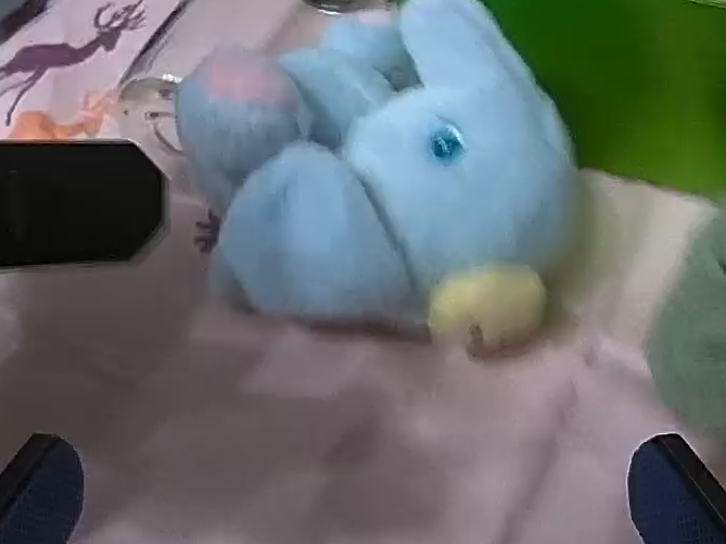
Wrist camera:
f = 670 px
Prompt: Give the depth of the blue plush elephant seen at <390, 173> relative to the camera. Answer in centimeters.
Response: 14.4 centimeters

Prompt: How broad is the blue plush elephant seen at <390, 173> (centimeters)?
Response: 8.4 centimeters

